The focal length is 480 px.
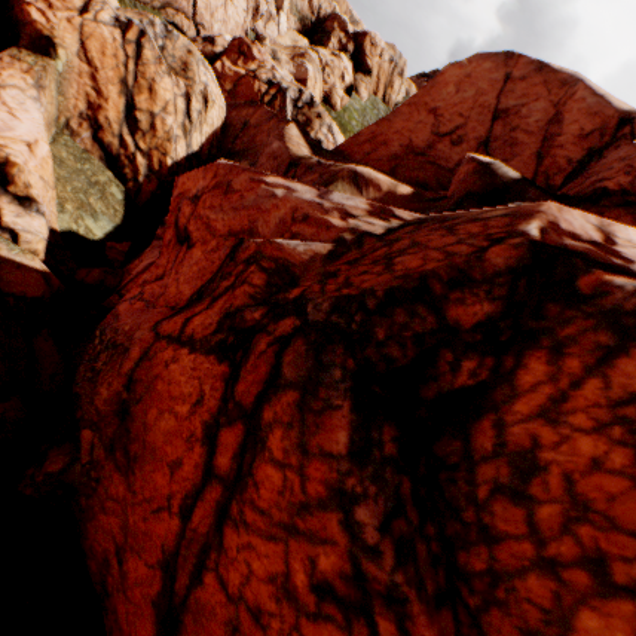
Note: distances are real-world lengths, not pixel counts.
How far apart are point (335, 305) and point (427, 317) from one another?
54.1 inches

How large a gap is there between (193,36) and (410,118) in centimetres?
1890

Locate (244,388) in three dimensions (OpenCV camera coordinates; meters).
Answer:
(-1.22, 1.16, 7.53)

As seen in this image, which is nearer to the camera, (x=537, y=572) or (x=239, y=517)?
(x=537, y=572)

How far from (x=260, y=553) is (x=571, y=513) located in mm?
3863

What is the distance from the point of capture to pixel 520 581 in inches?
213

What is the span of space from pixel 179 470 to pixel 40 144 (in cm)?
1570

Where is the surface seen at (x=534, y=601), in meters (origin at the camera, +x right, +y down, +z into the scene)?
(2.38, 3.15, 5.23)

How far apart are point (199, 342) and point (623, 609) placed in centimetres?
703

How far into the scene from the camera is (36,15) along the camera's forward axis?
868 inches

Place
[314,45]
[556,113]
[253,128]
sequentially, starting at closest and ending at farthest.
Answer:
[556,113], [253,128], [314,45]

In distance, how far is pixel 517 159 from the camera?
28254 millimetres

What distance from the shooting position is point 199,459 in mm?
7761

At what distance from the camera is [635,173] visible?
18.8m

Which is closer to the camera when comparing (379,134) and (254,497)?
(254,497)

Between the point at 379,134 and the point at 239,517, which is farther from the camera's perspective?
the point at 379,134

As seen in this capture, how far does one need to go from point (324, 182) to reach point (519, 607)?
734 inches

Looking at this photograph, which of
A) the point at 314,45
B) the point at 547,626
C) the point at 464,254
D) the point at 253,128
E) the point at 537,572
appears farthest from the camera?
the point at 314,45

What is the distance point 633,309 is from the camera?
6.15 metres

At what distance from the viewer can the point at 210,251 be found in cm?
1084

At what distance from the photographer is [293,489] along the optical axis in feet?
20.3

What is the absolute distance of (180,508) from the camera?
7655 millimetres

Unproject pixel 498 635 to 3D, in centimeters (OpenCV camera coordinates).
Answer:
(202, 360, 525)
